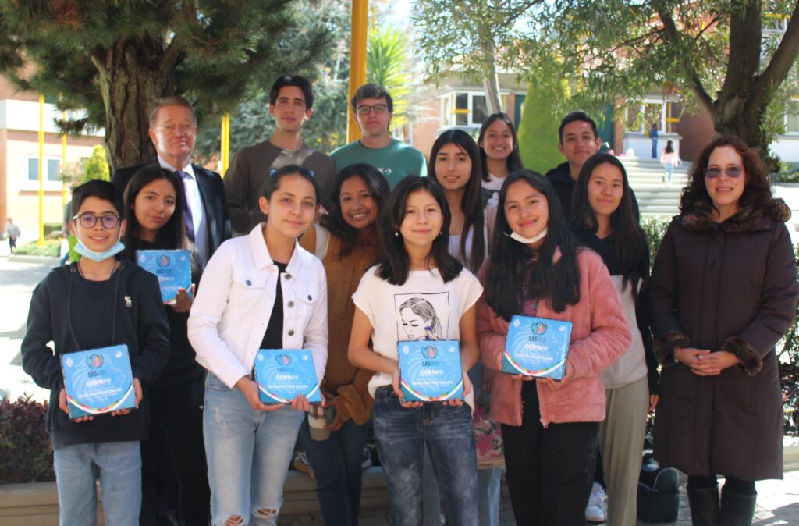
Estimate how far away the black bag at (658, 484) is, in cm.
421.1
